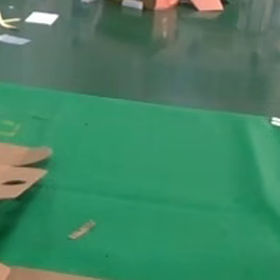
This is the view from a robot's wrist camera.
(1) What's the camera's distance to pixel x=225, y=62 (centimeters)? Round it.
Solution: 357 cm
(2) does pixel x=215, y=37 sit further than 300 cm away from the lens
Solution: Yes
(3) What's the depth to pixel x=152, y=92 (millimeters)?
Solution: 2982 mm
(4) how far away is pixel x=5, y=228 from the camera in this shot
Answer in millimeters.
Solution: 551 mm
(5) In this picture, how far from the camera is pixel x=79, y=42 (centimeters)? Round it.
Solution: 359 cm
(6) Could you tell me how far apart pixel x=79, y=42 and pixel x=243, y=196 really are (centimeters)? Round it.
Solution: 306 cm
